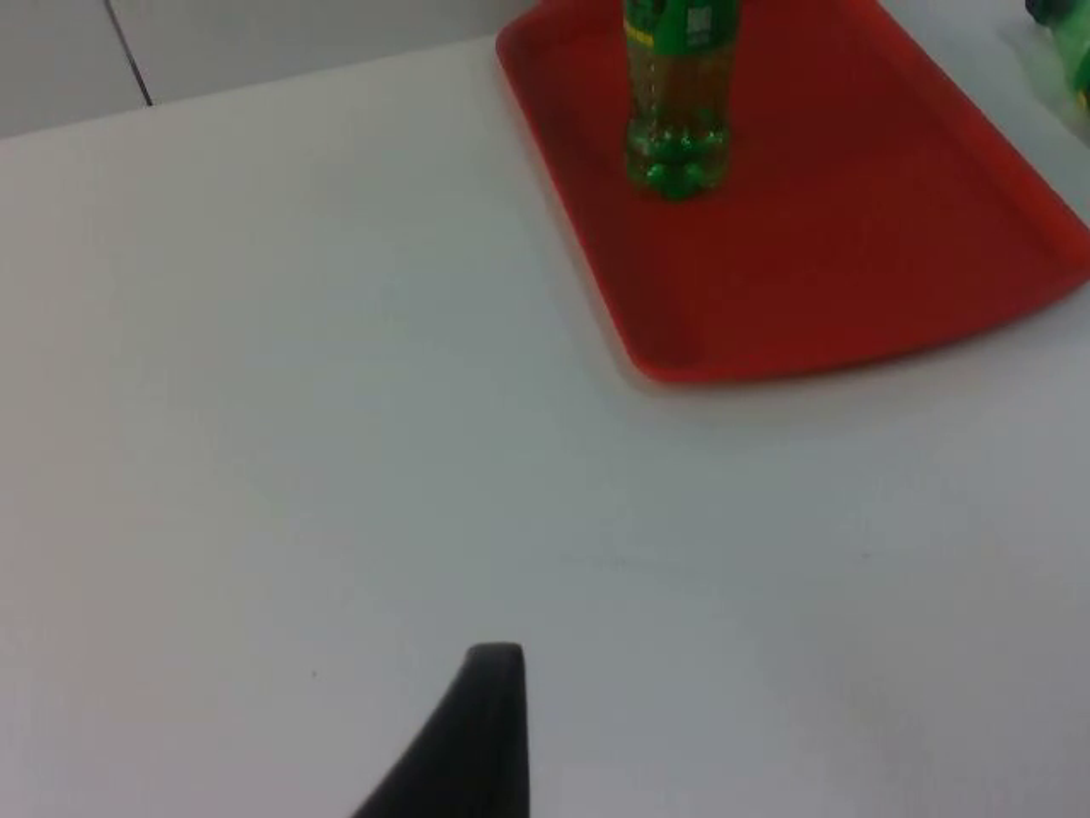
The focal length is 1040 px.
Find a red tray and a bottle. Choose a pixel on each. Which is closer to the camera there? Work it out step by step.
Red tray: at (876, 225), depth ≈ 58.3 cm
Bottle: at (678, 38), depth ≈ 52.3 cm
Compare the depths: 52.3 < 58.3
Answer: bottle
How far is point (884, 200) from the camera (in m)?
0.597
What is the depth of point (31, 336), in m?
0.570
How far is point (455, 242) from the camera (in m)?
0.598
